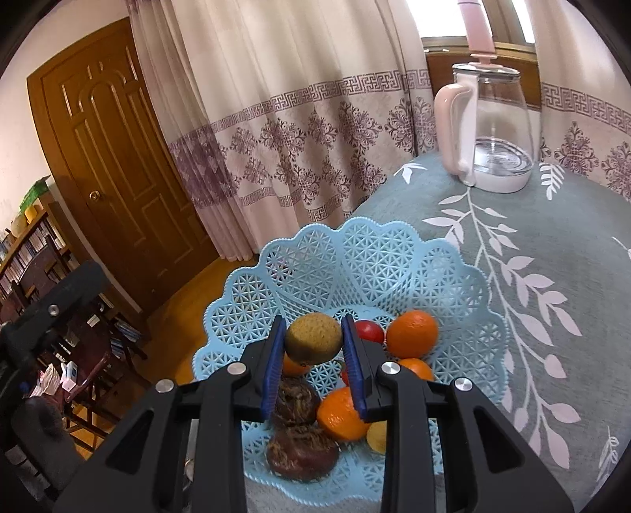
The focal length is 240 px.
For this image, determine the depth of the brown kiwi at pixel (313, 338).
A) 10 cm
B) 22 cm
C) 2 cm
D) 5 cm
-> A) 10 cm
What's the range from the camera to the light blue lattice basket at pixel (347, 268)?
A) 38 cm
B) 66 cm
C) 13 cm
D) 23 cm
-> D) 23 cm
The pink handle at pixel (451, 131) is how far from the camera?
A) 9 cm
B) 24 cm
C) 6 cm
D) 15 cm
-> B) 24 cm
how far away is the small red fruit at pixel (368, 331) from the camera in this shot
A) 17 cm
B) 32 cm
-> A) 17 cm
